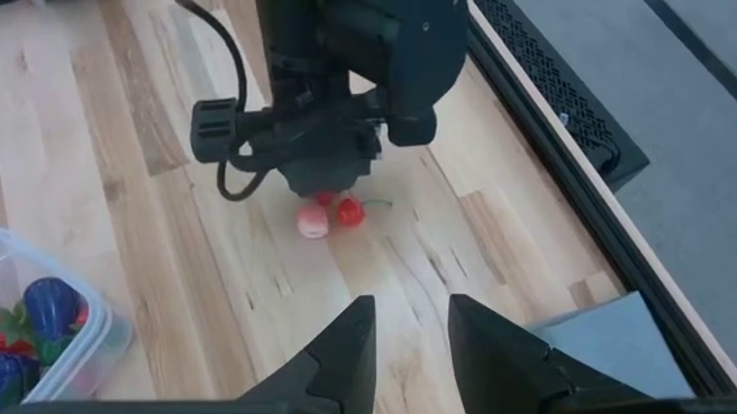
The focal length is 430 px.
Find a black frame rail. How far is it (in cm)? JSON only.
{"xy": [712, 384], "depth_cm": 33.4}
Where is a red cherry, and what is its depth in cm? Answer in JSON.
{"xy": [349, 209], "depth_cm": 38.5}
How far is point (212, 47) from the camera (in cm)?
46.6
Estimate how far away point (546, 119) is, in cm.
41.8
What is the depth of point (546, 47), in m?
0.819
